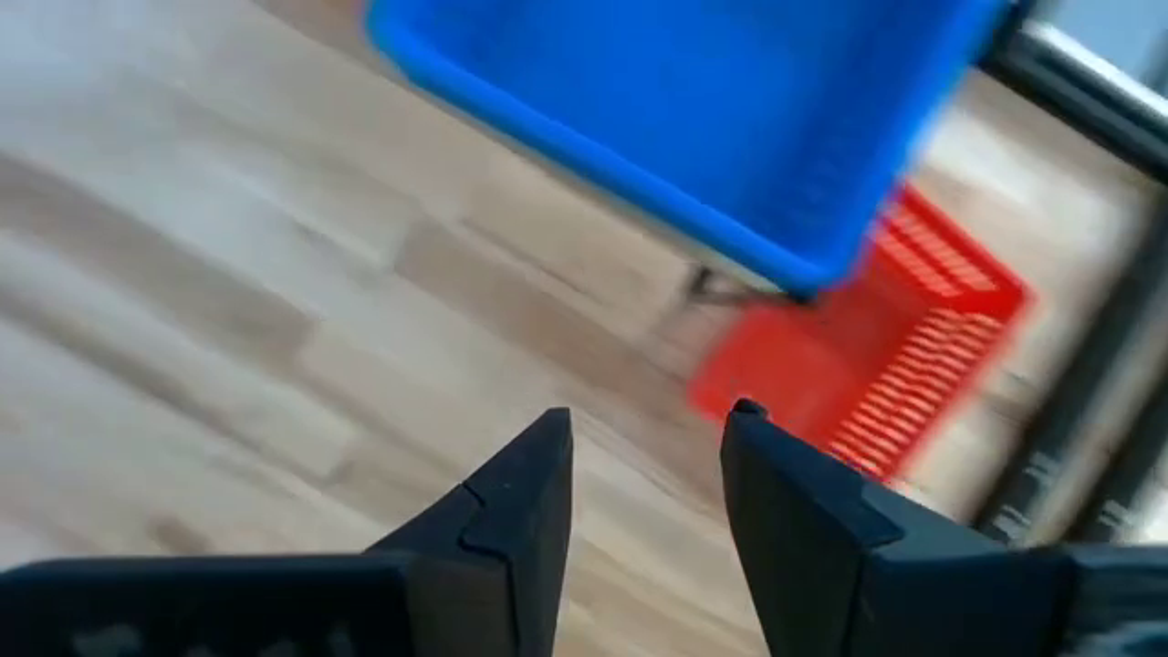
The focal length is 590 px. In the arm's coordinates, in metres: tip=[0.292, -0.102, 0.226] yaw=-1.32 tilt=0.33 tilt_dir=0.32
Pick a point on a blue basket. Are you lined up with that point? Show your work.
Blue basket: at (732, 110)
Where the gripper would land: (622, 351)
Offset right in the image ≈ 0.031 m
Offset up in the image ≈ 0.086 m
Image right, in the arm's axes = (cos(yaw), sin(yaw)) = (cos(-1.32), sin(-1.32)) = (0.248, -0.969)
Image up, in the arm's axes = (-sin(yaw), cos(yaw)) = (0.969, 0.248)
Move = offset right × image right + offset up × image up = 0.031 × (0.248, -0.969) + 0.086 × (0.969, 0.248) = (0.091, -0.009) m
New position = tip + move = (0.292, -0.102) + (0.091, -0.009) = (0.383, -0.111) m
Distance to move = √(0.091² + (-0.009)²) = 0.091 m
Lined up (within 0.02 m)? 0.091 ≥ 0.02, so no
